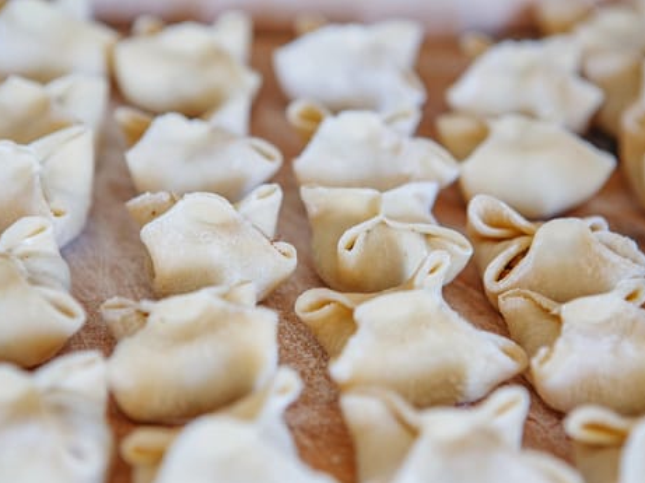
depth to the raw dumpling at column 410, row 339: 27.6 centimeters
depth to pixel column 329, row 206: 31.5 centimeters
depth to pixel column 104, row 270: 31.6 centimeters
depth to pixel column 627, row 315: 28.1 centimeters
